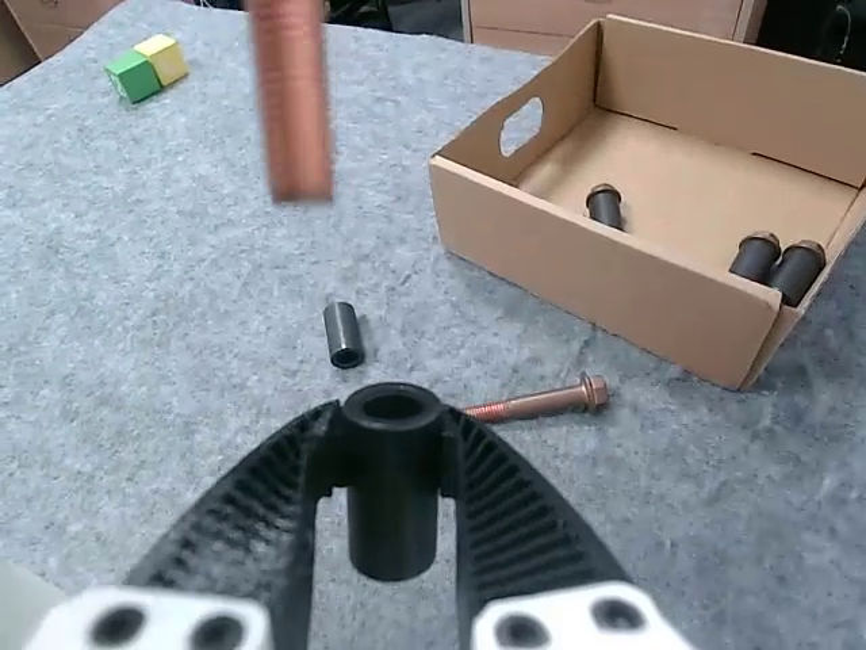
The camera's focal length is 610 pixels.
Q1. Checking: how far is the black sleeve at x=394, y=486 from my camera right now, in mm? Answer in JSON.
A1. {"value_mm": 121}

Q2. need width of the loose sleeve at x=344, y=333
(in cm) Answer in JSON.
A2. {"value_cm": 1.7}

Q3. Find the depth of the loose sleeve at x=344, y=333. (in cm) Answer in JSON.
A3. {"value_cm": 31.2}

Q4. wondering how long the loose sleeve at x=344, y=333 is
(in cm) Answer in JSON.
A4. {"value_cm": 3.6}

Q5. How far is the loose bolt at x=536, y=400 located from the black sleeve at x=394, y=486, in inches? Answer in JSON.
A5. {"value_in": 6.7}

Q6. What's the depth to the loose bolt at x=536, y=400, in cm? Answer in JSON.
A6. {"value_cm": 28.2}

